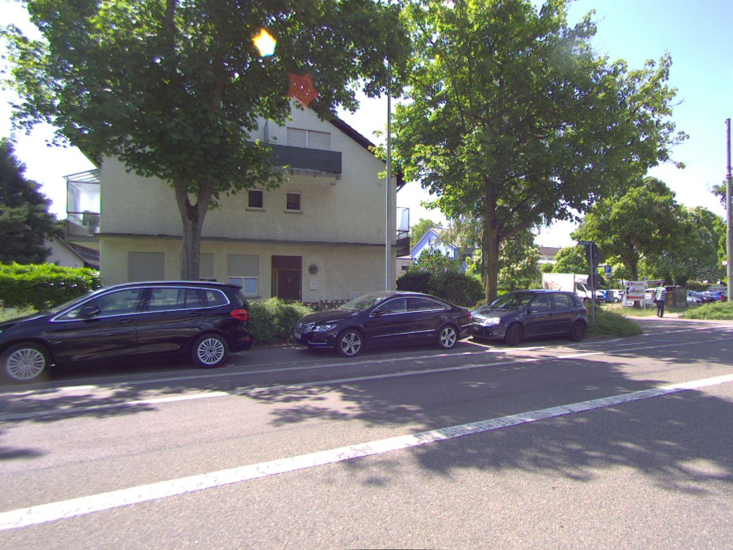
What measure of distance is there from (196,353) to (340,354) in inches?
117

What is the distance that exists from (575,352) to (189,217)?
31.5 feet

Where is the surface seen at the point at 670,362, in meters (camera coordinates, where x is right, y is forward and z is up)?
(5.66, 8.06, -1.57)

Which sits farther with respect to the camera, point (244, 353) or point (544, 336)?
point (544, 336)

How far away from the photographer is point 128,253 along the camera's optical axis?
18057 mm

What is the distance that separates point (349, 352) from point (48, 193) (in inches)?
1750

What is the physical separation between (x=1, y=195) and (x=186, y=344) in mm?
39597

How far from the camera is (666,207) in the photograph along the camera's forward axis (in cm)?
2815

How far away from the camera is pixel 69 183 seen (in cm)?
1896

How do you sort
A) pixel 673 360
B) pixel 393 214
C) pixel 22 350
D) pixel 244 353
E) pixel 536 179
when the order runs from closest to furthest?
pixel 22 350 < pixel 673 360 < pixel 244 353 < pixel 536 179 < pixel 393 214

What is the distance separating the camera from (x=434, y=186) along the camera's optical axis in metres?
15.8

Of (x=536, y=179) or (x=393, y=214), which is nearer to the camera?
(x=536, y=179)

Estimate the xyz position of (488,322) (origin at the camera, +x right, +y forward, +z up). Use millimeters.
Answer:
(3329, 12064, -1250)

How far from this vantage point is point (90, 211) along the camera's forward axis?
1890 centimetres

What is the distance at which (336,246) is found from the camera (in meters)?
20.6

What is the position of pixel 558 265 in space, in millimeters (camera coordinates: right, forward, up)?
(23446, 53797, 1086)

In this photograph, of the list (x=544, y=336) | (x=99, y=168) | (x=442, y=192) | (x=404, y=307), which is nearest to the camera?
(x=404, y=307)

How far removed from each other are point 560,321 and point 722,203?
1919cm

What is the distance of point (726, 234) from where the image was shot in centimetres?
2431

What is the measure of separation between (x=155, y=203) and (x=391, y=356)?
1303 cm

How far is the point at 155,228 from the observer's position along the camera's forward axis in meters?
18.3

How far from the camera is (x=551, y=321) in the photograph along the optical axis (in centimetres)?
1284

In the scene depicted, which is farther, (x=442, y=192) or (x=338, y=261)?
(x=338, y=261)
